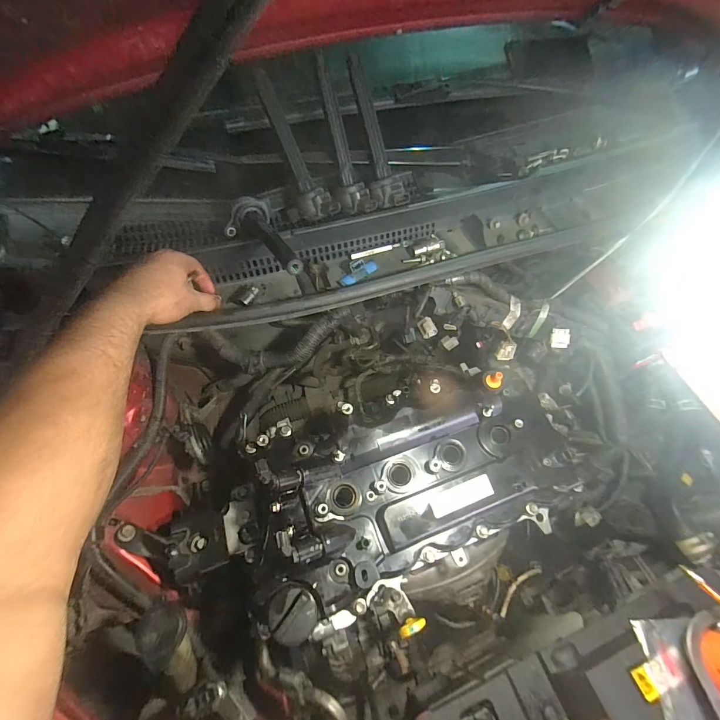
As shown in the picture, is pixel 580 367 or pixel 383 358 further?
pixel 383 358

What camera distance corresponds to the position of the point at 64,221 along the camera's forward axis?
1.743 ft

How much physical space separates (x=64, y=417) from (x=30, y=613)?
117mm

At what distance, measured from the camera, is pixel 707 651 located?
1.317ft

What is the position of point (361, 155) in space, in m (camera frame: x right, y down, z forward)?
(0.002, -0.281, 0.506)

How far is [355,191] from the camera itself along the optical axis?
48.8 cm

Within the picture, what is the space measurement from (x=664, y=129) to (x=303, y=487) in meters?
0.892

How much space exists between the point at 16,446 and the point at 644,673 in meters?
0.631

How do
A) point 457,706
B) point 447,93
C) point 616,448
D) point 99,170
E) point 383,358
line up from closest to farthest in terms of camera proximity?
point 457,706, point 99,170, point 447,93, point 616,448, point 383,358

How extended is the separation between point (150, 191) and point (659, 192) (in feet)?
2.581

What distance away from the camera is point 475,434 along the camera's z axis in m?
0.541

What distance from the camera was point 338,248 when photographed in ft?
1.678

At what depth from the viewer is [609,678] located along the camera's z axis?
406 millimetres

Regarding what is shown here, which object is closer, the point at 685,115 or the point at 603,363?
the point at 603,363

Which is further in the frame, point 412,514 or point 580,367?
point 580,367

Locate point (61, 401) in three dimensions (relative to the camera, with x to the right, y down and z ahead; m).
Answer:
(-0.214, 0.030, 0.264)

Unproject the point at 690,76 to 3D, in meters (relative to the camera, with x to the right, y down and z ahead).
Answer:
(0.696, -0.596, 0.775)

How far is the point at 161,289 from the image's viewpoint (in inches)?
14.14

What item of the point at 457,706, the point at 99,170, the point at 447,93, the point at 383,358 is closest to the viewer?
the point at 457,706

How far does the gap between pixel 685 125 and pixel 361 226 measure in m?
0.666

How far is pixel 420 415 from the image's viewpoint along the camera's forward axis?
52.1 cm

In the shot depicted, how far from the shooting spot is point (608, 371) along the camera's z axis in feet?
2.038
